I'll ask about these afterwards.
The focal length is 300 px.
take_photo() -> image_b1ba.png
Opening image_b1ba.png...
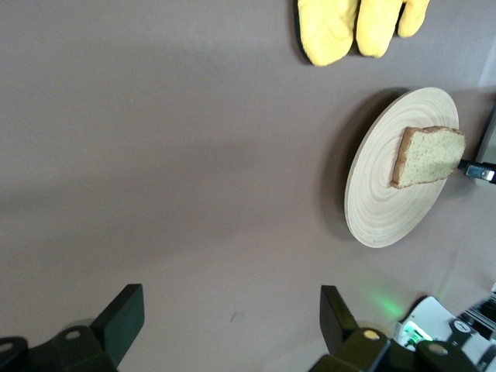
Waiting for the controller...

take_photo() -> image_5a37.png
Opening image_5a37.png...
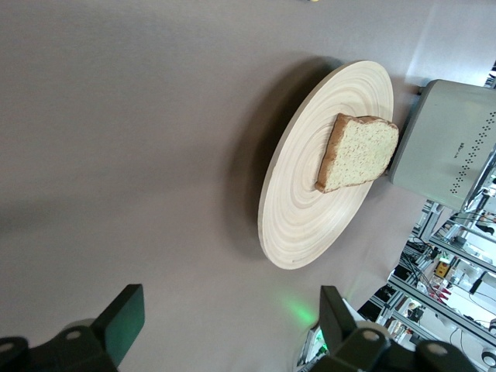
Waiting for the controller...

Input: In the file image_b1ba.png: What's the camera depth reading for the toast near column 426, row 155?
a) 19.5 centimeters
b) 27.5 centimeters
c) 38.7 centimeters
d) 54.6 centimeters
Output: d
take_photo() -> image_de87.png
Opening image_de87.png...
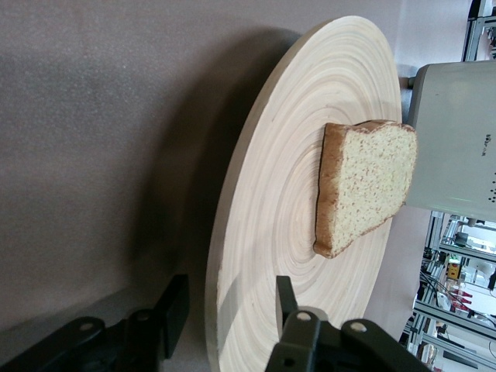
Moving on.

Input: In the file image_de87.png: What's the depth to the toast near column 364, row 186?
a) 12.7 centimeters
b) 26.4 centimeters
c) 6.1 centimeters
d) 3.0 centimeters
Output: b
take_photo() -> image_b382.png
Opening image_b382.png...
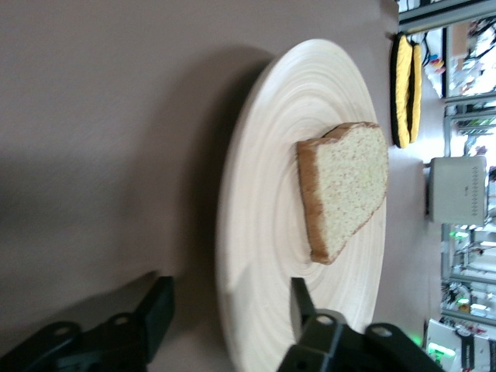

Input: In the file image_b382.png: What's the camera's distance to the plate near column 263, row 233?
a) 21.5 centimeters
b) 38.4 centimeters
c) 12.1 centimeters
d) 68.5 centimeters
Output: a
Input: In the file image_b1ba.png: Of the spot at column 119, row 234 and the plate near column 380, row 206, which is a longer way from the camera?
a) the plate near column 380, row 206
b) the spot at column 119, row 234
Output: a
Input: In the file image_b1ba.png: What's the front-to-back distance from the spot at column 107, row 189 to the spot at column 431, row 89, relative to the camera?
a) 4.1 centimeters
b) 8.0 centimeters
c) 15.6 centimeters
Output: c
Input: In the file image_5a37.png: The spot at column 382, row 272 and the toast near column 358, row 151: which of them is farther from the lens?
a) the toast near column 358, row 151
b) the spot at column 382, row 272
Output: b
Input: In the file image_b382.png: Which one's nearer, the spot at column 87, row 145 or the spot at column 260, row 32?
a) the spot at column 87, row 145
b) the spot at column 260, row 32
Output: a
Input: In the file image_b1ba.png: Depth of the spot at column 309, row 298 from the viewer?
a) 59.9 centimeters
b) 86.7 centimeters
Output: a
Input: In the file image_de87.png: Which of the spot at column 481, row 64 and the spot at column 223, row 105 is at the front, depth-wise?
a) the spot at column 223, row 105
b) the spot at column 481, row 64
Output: a
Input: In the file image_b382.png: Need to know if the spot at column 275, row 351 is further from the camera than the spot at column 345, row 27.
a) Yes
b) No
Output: b
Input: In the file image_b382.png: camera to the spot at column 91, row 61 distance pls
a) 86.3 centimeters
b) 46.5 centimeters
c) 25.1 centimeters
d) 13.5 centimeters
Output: d
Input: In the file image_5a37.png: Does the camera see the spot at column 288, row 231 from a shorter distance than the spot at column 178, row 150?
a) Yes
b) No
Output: b
